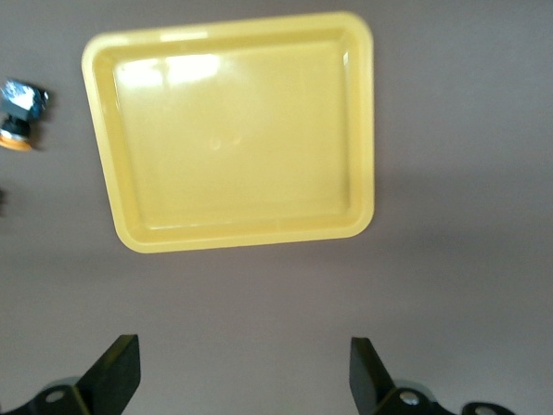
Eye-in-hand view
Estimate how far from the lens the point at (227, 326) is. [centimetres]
53.4
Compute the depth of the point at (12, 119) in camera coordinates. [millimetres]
436
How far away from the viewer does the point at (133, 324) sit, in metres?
0.532
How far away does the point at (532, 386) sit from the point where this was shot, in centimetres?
56.7
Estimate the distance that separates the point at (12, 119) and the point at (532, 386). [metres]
0.842
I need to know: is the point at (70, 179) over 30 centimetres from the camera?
Yes.
